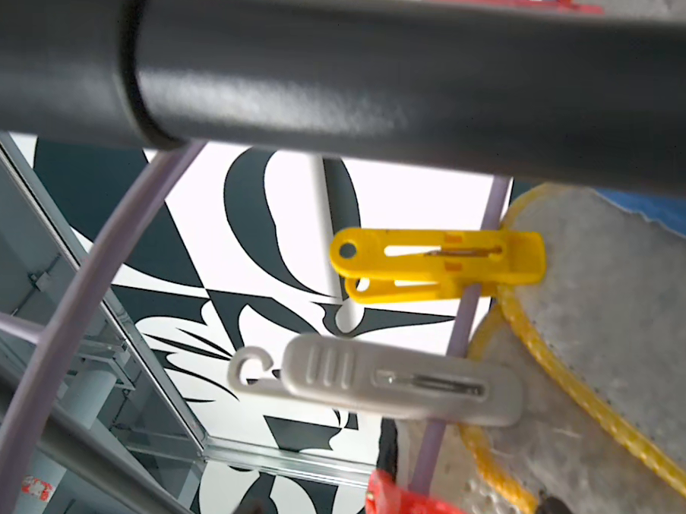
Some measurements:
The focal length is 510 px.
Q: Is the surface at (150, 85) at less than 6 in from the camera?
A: yes
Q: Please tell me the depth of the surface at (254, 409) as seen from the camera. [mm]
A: 872 mm
